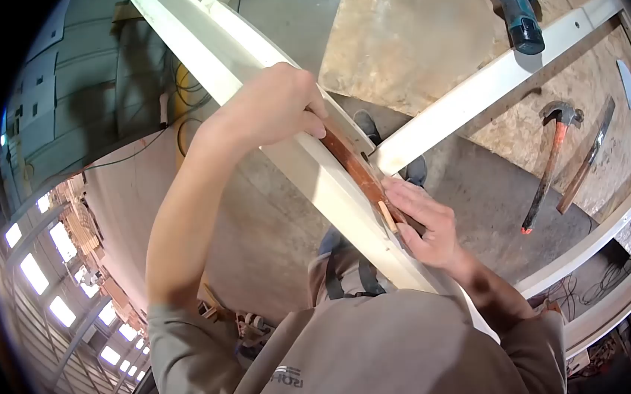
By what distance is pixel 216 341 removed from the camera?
22.5cm

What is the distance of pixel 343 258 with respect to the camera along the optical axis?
1.720 feet

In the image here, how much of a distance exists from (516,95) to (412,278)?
0.336 metres

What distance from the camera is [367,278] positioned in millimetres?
398

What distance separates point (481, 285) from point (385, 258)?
0.170m

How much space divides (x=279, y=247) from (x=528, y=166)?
1.774 metres

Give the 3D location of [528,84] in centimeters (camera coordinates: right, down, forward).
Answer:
(32.9, -19.1, 21.2)

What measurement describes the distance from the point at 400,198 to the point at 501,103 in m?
0.237

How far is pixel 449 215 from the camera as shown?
26.8cm

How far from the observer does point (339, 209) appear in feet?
0.891

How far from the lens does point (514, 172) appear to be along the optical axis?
38.79 inches

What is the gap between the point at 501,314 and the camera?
24.8 centimetres

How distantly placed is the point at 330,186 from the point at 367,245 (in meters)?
0.091

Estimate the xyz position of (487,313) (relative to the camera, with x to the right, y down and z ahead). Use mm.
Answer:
(294, 203, 276)

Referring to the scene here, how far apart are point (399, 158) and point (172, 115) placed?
6.452 ft

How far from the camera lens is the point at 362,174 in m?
0.281

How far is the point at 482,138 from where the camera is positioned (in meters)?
0.286

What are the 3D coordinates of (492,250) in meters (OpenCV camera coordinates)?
(1.219, 0.363, 1.217)
